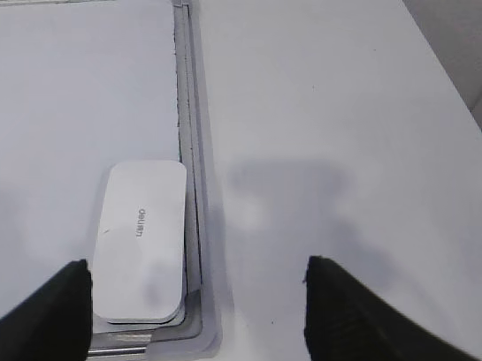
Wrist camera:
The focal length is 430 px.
how much left or right till im lined up with the eraser seen at [139, 238]
(Unit: millimeters)
left by 38 mm
The eraser seen at [139, 238] — how far ahead of the fingertips along the approach axis? (Unit: millimeters)
about 170 mm
